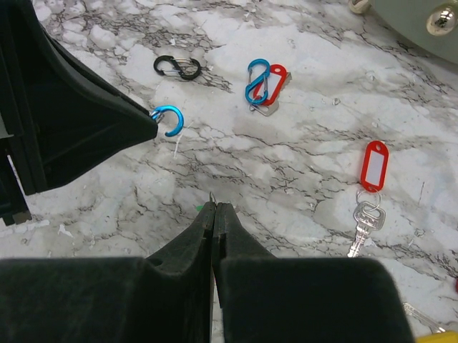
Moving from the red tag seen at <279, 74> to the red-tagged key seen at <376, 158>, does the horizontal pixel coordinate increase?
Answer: yes
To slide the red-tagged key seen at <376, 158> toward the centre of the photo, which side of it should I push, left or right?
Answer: right
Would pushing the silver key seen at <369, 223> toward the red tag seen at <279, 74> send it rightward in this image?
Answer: no
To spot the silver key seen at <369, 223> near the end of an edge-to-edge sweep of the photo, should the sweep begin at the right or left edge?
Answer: left
